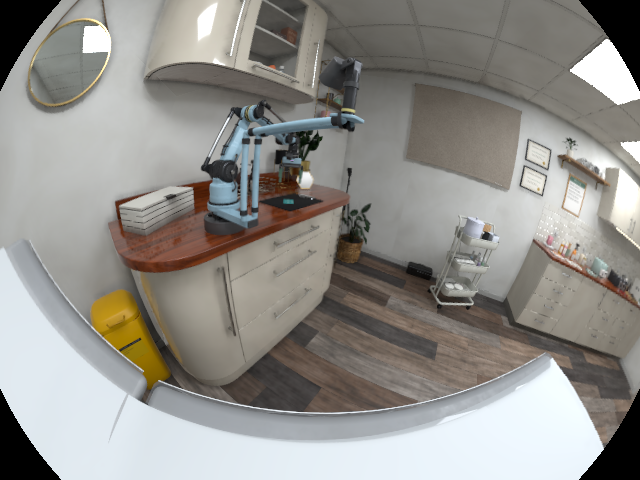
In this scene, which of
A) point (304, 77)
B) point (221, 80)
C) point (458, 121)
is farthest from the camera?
point (458, 121)

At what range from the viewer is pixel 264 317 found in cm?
102.5

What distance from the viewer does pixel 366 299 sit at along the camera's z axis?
1868 millimetres

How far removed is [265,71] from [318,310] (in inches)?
66.09

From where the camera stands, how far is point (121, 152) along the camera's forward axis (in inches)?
23.71

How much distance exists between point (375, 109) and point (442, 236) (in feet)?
5.455

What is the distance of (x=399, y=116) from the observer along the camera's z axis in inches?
78.32

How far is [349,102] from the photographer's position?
371 millimetres

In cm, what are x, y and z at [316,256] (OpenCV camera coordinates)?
(-2.2, 10.3, 133.0)

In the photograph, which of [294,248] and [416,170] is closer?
[294,248]

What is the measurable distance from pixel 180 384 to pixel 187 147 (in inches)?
53.08

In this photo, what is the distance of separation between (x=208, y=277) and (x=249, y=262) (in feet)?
0.642

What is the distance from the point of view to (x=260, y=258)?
0.867 metres

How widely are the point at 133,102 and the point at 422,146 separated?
2.426 m

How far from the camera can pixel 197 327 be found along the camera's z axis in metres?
0.676

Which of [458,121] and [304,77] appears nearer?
[304,77]

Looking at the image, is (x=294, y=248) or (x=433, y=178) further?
(x=433, y=178)

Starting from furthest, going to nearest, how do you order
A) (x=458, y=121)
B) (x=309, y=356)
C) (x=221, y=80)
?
(x=458, y=121) > (x=309, y=356) > (x=221, y=80)

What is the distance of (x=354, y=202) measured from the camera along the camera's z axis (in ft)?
8.617

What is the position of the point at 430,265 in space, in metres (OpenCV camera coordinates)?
(1.341, 0.309, 2.331)

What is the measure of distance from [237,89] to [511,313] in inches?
125.12

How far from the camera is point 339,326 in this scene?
1.534 m

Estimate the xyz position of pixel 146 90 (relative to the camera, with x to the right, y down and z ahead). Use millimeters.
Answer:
(-805, -693, 572)
